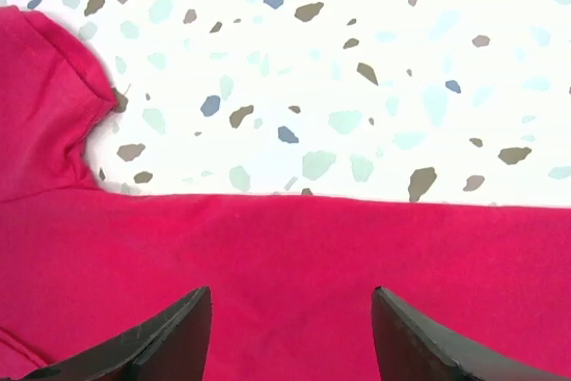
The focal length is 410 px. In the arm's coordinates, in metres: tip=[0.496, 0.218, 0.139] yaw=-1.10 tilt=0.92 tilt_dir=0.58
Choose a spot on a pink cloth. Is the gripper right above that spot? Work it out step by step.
Pink cloth: at (64, 263)
Spot straight below the gripper: (317, 282)
Gap right in the image ≈ -0.181 m
Gap up in the image ≈ 0.013 m
Image right, in the arm's axes = (cos(yaw), sin(yaw)) = (cos(-1.10), sin(-1.10)) = (0.454, -0.891)
Image up, in the arm's axes = (-sin(yaw), cos(yaw)) = (0.891, 0.454)
Move = gap right * image right + gap up * image up = -0.181 * (0.454, -0.891) + 0.013 * (0.891, 0.454) = (-0.071, 0.167) m
Goal = tip + move = (0.496, 0.218) + (-0.071, 0.167) = (0.425, 0.385) m
Length of the move = sqrt((-0.071)^2 + 0.167^2) = 0.181 m
Lined up (within 0.02 m)? 0.181 >= 0.02, so no
